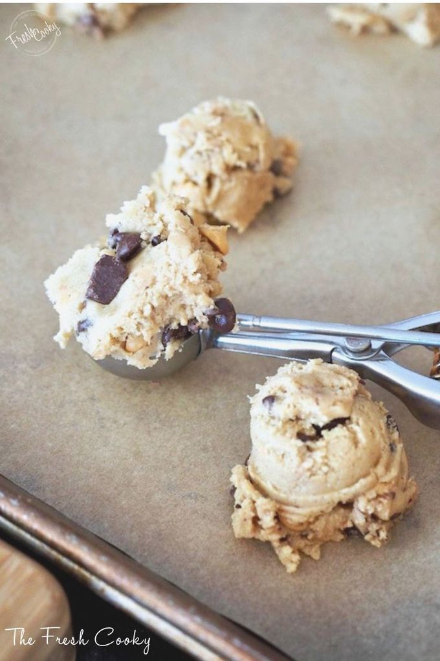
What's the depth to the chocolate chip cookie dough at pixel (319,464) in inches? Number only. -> 11.6
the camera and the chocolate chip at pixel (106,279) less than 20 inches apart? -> Yes
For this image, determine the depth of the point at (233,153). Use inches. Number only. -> 14.7
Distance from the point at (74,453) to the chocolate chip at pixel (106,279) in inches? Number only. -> 2.0
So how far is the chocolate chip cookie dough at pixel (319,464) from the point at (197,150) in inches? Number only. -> 5.0
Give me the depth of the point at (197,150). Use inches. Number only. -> 14.6
